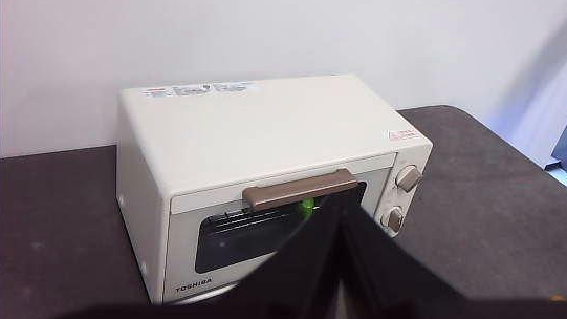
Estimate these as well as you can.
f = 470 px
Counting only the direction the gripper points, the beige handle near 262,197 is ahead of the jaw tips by 33 cm.
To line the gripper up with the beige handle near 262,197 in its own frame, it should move 8 cm left and 19 cm down.
